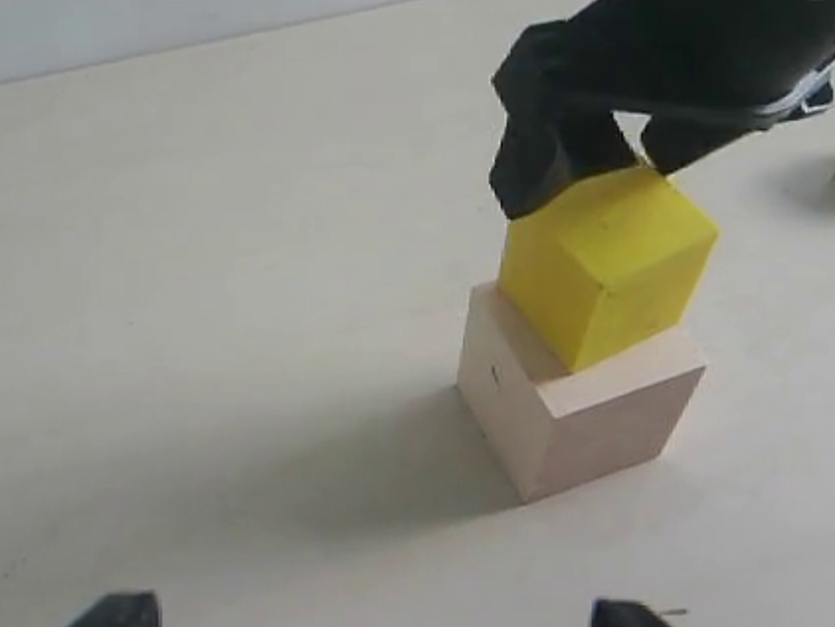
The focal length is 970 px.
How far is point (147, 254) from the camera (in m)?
0.56
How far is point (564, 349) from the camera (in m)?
0.42
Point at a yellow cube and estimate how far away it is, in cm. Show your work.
Pixel: (604, 266)
Edges: (525, 315), (699, 209)
Size in pixels = √((699 − 525)² + (315 − 209)²) = 204 px
True size ≈ 8.2 cm
Depth = focal length × true size / size in pixels = 970 × 8.2 / 204 = 39.0 cm
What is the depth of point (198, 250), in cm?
56.6
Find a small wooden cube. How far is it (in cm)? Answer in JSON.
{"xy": [560, 428], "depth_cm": 42.3}
